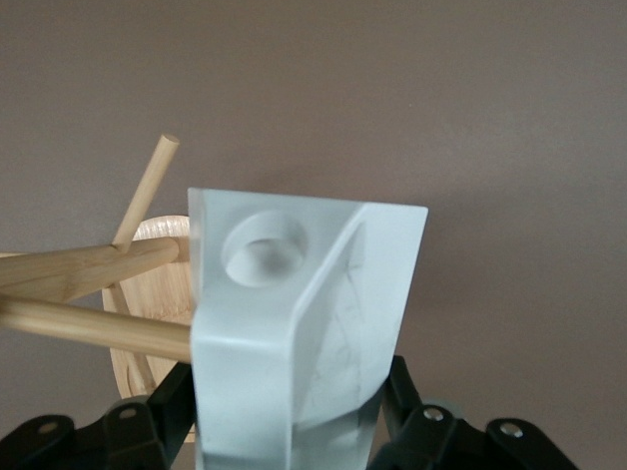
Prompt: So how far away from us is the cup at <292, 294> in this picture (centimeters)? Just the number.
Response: 10.5

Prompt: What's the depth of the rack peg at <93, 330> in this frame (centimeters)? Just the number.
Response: 11.2

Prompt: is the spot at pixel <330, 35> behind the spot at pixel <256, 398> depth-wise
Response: yes

